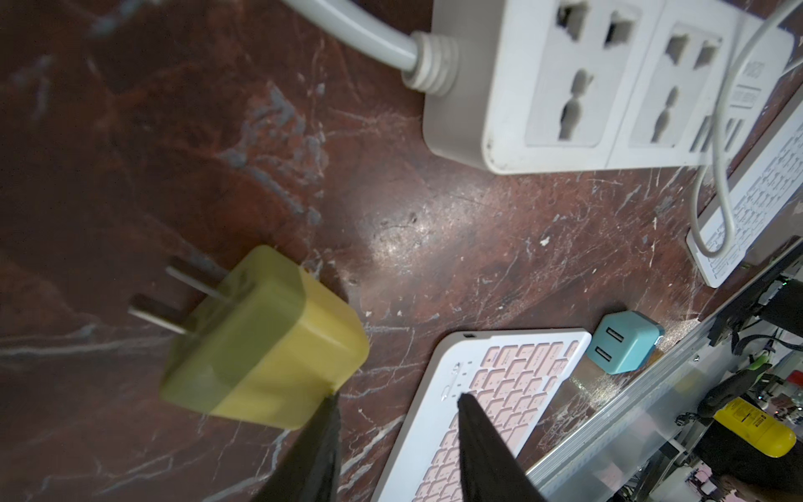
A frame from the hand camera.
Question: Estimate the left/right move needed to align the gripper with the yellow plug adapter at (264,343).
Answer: Left 0.036 m.

